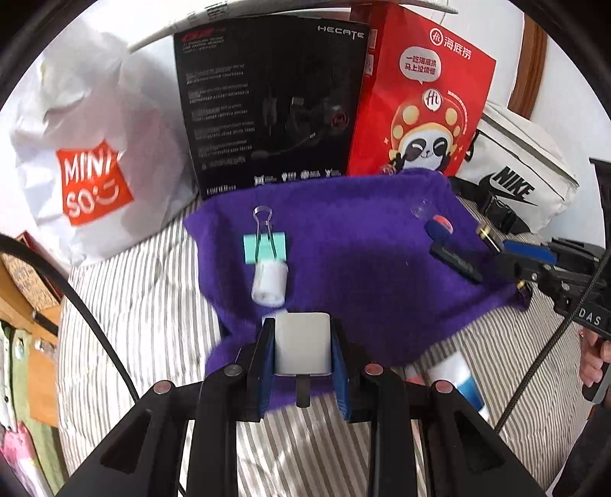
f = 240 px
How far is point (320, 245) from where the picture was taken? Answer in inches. 9.9 inches
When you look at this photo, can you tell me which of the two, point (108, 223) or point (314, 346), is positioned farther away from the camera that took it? Point (108, 223)
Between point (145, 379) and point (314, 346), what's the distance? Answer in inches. 6.8 inches
